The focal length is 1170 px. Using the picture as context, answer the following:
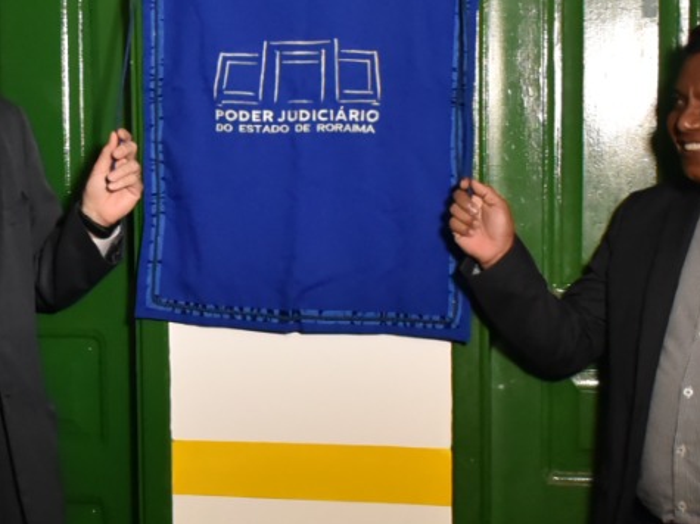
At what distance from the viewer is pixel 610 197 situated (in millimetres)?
2523

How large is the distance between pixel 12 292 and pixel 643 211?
1.24 m

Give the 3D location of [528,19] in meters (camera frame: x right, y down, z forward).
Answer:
(0.36, -0.50, 2.49)

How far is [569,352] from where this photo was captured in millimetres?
2348

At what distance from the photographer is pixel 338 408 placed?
2.48 m

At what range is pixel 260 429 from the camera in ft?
8.17

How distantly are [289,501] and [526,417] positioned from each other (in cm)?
54

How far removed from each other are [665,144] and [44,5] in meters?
1.37

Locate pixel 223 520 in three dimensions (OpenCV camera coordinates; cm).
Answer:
(-27, 56, 250)

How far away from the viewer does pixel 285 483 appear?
8.16 ft

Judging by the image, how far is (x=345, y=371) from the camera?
248 centimetres

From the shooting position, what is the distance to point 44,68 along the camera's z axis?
8.51ft

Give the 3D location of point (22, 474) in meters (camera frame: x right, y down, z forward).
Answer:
(-0.63, 0.41, 2.21)

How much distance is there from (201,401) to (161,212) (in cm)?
41

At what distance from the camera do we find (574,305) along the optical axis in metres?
2.40

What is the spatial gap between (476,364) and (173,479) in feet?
2.28

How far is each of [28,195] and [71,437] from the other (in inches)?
24.0

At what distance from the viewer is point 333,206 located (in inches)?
96.0
